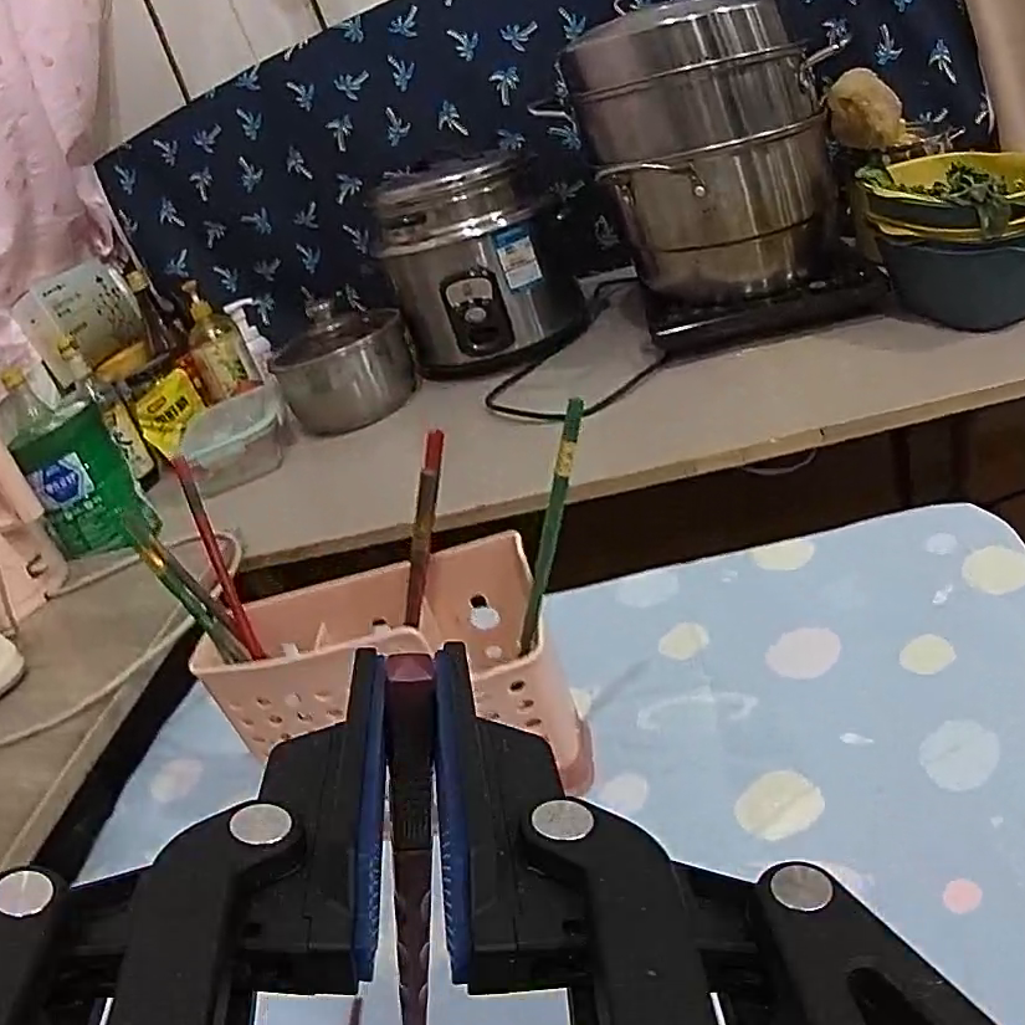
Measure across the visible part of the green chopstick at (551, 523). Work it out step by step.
Real size ≈ 13.5 cm
Edges: (526, 655), (577, 396)
Apparent size = √((577 - 526)² + (655 - 396)²) = 264 px
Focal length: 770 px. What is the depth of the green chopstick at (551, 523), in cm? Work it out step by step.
Distance = focal length · real size / apparent size = 770 · 13.5 / 264 = 39.4 cm
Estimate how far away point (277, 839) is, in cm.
7.0
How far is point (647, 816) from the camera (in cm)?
37.2
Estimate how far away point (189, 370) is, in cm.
116.7
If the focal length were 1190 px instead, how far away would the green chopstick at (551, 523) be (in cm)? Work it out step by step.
Distance = focal length · real size / apparent size = 1190 · 13.5 / 264 = 60.9 cm
